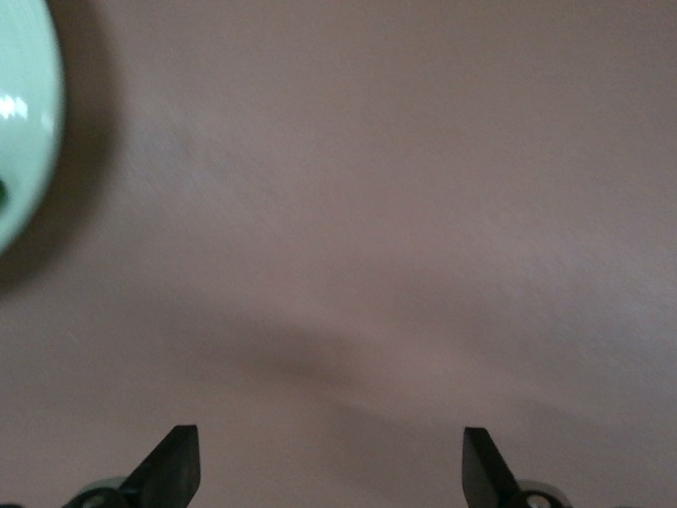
The green plate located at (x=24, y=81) left of the gripper? -> yes
Ignoring left-right and up-down, how far ahead of the fingers along the gripper's axis is the green plate, in centimeters? -> about 4.3 cm
